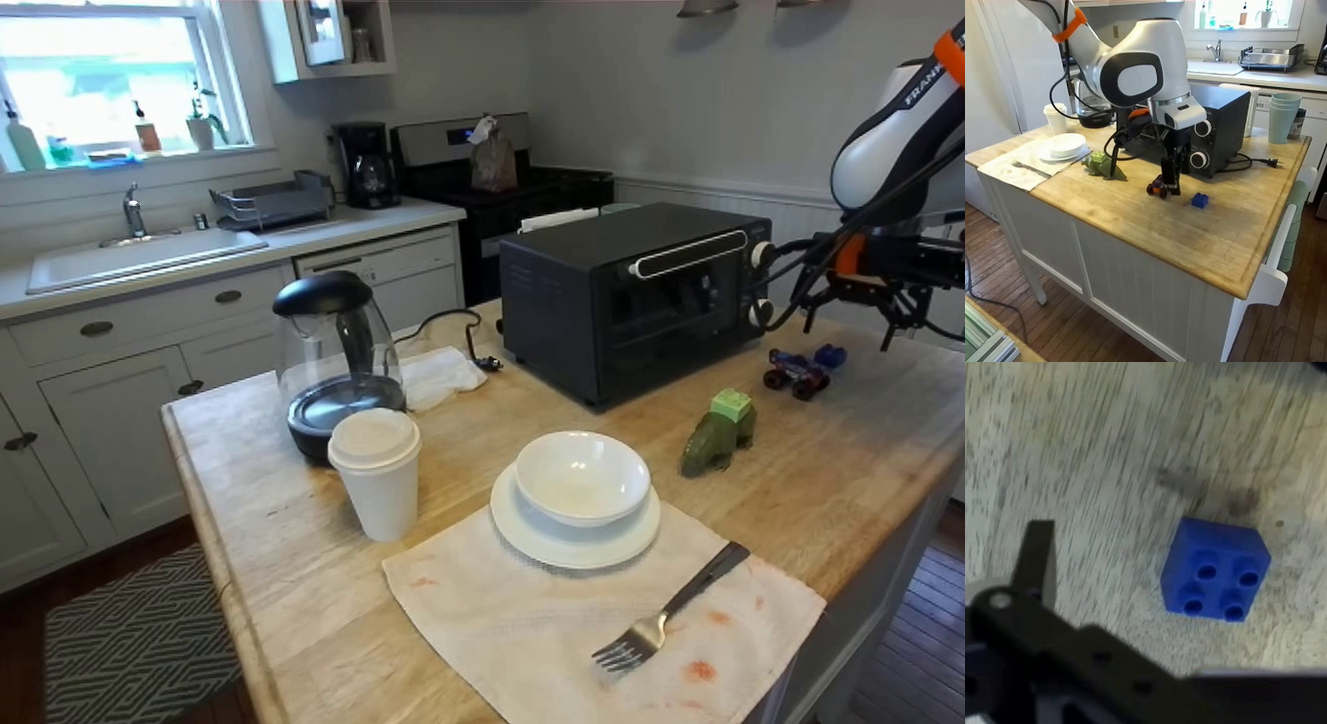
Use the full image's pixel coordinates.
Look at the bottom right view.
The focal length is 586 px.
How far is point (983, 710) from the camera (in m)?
0.116
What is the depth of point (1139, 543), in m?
0.230
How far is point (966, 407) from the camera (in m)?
0.199
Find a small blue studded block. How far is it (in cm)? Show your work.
Location: (1216, 568)
Endpoints: (1164, 562), (1263, 580)
Span in the image = √((1263 − 1164)² + (580 − 562)²) = 101 px
True span ≈ 3.7 cm
Depth = focal length × true span ÷ span in the image = 586 × 3.7 ÷ 101 = 21.5 cm
